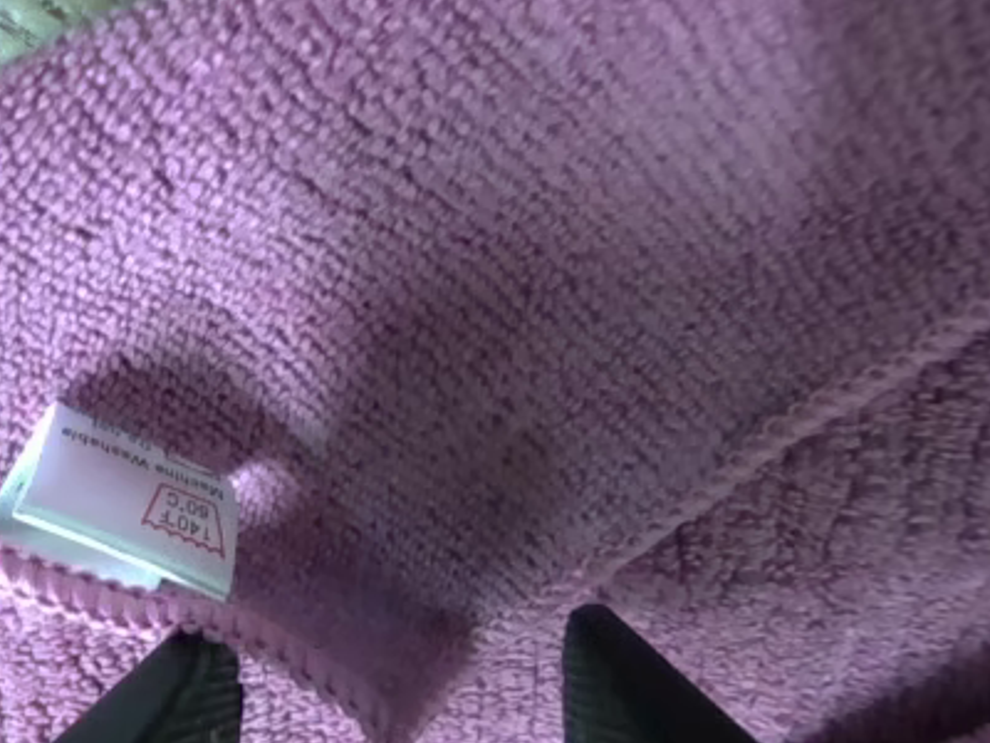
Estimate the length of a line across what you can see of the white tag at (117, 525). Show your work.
True span ≈ 1.5 cm
Edge pixels: (99, 572), (150, 443)
Span in pixels = sqrt((150 - 99)^2 + (572 - 443)^2) = 139 px
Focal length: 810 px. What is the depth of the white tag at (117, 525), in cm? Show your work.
Depth = focal length * true span / span in pixels = 810 * 1.5 / 139 = 8.7 cm
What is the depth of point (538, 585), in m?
0.106
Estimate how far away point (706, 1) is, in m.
0.073
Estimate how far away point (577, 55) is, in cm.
7.5
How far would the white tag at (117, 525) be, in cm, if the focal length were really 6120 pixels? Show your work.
Depth = focal length * true span / span in pixels = 6120 * 1.5 / 139 = 66.0 cm
